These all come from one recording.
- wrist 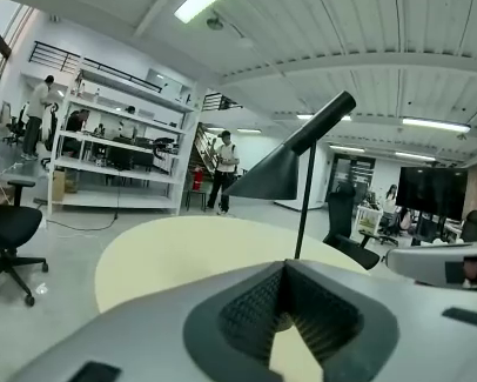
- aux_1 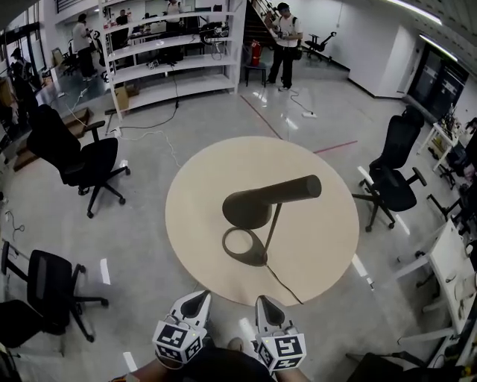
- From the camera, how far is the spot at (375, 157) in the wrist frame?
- 12.8ft
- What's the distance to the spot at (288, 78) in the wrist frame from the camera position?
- 9.5ft
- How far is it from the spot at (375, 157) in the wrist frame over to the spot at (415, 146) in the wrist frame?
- 4.1ft
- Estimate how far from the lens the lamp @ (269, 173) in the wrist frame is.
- 1.1ft
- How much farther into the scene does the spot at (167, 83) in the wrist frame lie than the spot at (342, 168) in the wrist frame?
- 10.3ft
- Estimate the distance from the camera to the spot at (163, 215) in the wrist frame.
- 10.3ft
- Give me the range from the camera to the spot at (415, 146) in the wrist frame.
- 10.7ft
